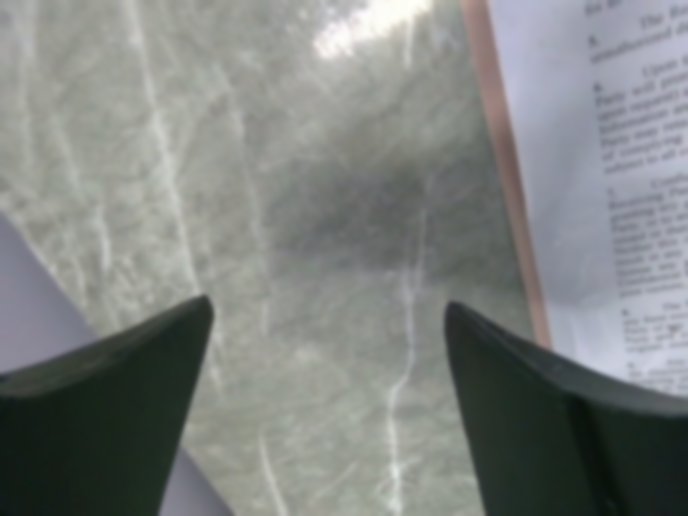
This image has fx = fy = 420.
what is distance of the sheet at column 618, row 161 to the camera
13.2 cm.

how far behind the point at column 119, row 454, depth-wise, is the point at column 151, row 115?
7.6 cm.

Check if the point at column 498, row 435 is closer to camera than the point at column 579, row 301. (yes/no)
Yes.

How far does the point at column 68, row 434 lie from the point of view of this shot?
7.4 cm.

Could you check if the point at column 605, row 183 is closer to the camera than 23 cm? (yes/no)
Yes.

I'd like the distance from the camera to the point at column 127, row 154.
17.9 cm.

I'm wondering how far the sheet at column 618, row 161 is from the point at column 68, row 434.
16.1 cm.

